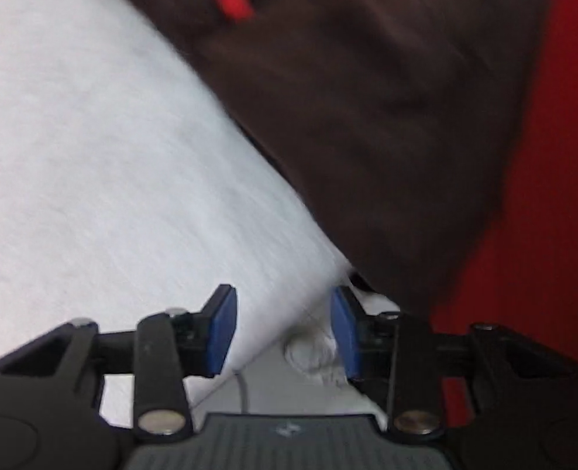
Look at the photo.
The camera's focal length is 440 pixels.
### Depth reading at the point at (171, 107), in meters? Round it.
0.21

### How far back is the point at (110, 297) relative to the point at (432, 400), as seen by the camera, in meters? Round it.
0.12

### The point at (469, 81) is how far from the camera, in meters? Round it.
0.20

